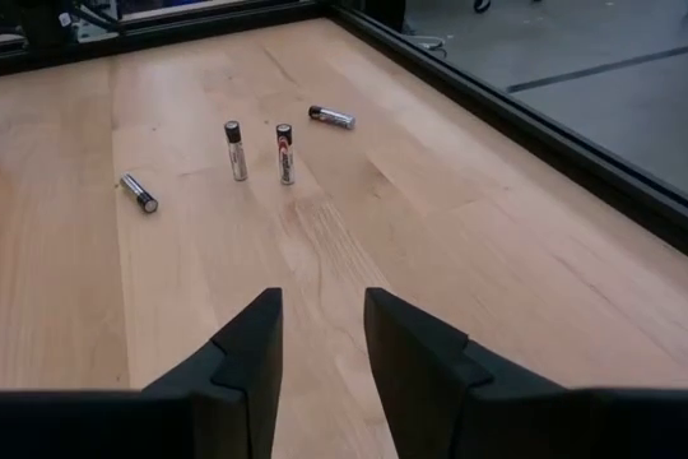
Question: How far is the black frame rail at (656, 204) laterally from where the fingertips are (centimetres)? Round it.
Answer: right 20

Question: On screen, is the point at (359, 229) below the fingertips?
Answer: no

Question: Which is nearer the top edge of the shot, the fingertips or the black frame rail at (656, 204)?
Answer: the black frame rail at (656, 204)

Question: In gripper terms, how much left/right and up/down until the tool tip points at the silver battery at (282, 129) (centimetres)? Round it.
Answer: left 1 / up 2

